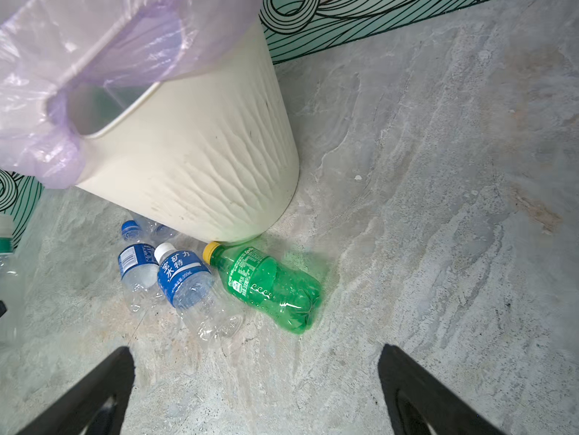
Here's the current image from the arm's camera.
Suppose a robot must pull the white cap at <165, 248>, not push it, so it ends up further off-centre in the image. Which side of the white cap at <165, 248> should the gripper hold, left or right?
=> left
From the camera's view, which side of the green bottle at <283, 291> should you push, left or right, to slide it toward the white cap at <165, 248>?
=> right
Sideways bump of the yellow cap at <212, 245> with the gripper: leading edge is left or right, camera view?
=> left
